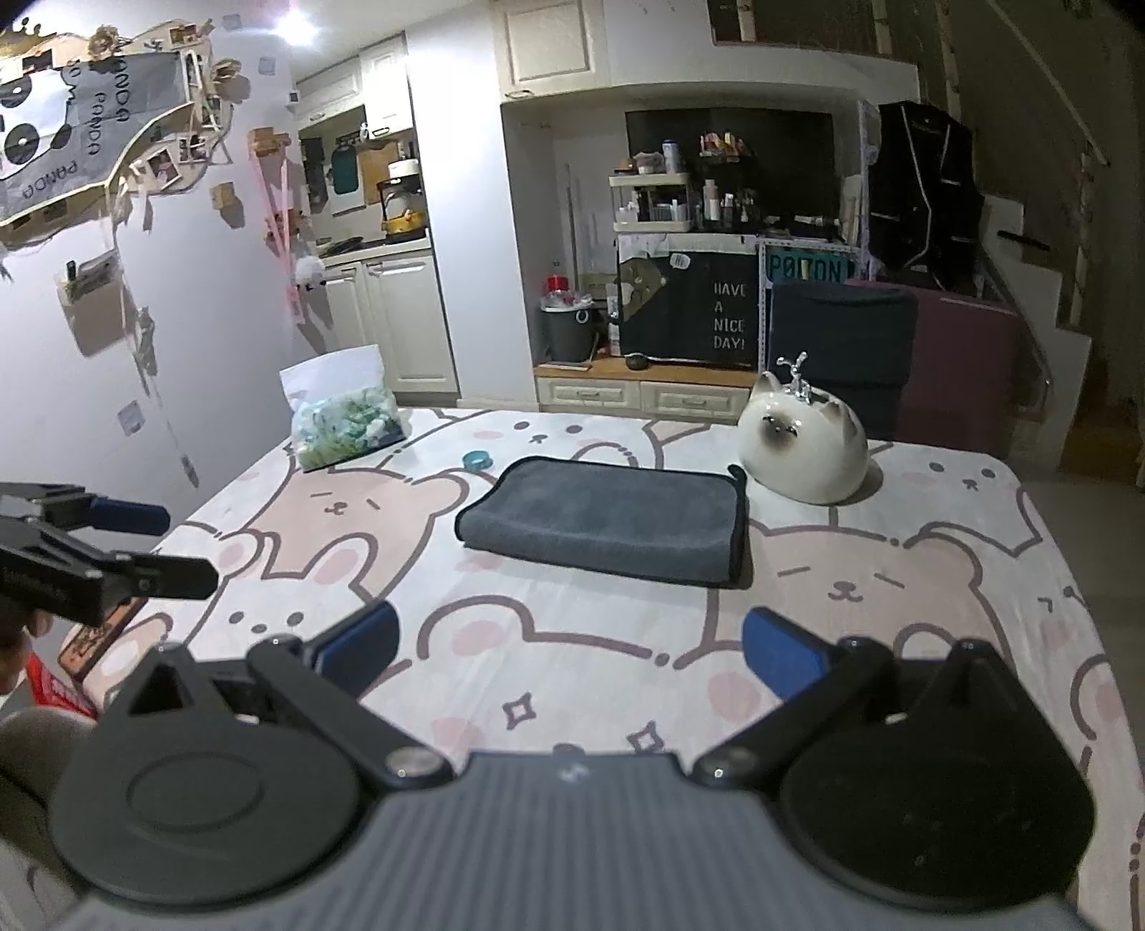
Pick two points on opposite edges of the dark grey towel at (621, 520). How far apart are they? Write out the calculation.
Actual size ≈ 30.6 cm
Edge pixels: (459, 513), (746, 527)
Size in pixels = √((746 − 459)² + (527 − 513)²) = 287 px
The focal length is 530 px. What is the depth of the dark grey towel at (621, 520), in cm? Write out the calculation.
Distance = focal length × actual size ÷ size in pixels = 530 × 30.6 ÷ 287 = 56.5 cm
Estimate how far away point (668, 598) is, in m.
0.48
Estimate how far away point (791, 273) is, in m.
1.86
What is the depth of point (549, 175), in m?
2.29
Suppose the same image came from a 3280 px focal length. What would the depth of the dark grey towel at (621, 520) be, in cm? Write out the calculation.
Distance = focal length × actual size ÷ size in pixels = 3280 × 30.6 ÷ 287 = 349.7 cm
